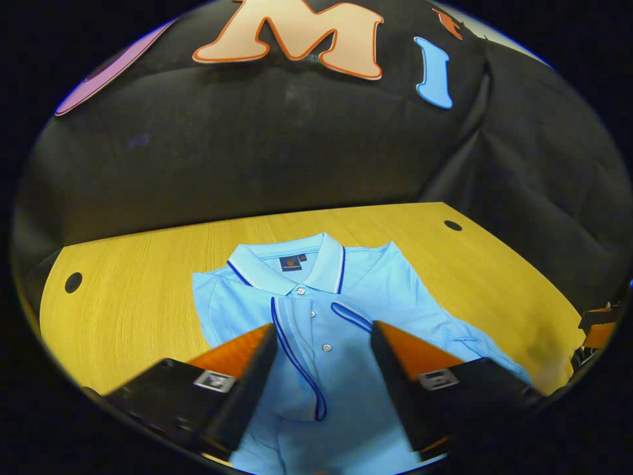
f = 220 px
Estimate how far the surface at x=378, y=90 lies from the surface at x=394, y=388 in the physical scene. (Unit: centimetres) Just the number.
48.0
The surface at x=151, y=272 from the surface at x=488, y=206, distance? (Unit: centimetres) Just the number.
86.2
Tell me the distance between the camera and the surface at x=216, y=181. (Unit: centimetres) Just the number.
30.9
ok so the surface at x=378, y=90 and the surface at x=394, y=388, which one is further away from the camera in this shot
surface at x=378, y=90
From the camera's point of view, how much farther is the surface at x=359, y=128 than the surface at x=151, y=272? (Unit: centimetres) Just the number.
10.7
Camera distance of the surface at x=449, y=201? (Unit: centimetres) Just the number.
59.0
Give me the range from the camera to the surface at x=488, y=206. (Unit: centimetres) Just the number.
51.3
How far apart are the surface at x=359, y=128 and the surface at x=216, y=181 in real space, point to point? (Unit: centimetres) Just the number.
27.6
